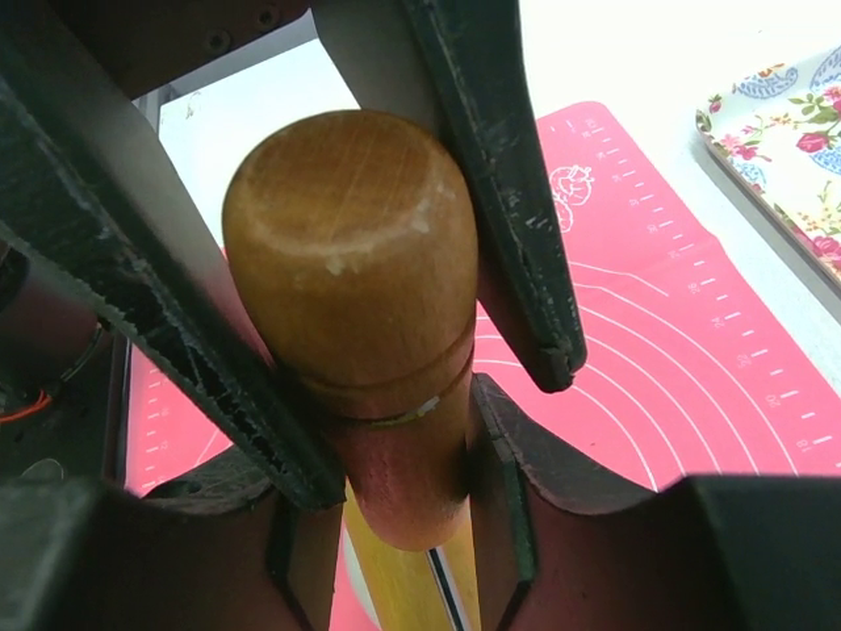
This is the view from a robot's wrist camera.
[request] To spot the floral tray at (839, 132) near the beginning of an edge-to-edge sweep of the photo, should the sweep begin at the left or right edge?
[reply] right
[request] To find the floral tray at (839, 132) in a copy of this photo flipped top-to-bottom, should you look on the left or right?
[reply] right
